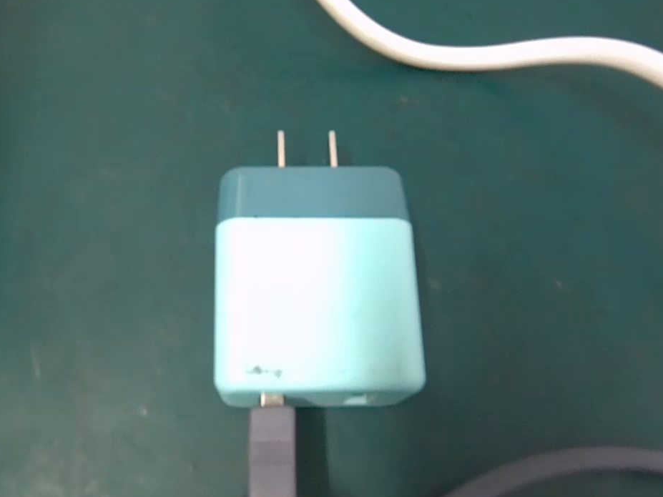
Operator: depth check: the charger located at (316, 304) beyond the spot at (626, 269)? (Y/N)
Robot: N
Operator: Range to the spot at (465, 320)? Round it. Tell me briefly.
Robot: Around 12 cm.
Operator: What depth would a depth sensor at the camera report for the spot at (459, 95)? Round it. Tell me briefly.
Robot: Somewhere near 15 cm.
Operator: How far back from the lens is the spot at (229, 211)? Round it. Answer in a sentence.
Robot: I'd say 10 cm.
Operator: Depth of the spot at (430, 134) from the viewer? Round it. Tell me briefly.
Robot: About 15 cm from the camera.
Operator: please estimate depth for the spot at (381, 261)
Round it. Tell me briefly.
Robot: Estimated at 10 cm.
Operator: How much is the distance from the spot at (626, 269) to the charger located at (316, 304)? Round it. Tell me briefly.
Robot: Straight line: 9 cm.
